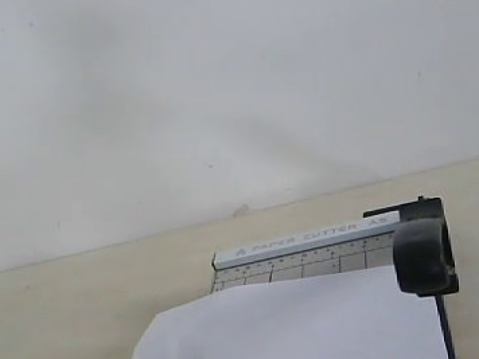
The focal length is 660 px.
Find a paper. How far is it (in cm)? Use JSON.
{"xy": [350, 322], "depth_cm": 45.2}
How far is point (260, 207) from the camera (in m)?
0.73
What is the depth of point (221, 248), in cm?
69.2
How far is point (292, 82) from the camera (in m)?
0.64
